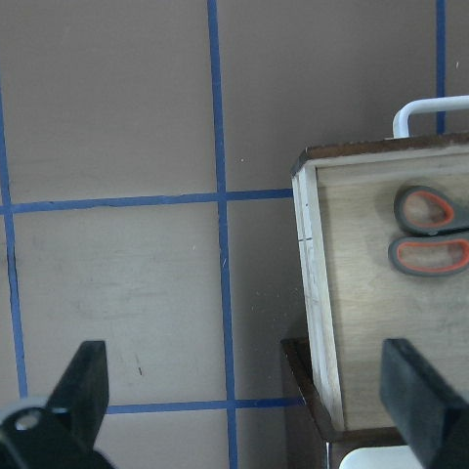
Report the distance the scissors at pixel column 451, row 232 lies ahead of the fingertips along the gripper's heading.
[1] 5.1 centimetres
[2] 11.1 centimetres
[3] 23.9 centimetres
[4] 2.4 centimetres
3
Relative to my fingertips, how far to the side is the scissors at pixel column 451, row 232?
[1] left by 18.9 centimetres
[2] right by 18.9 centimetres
2
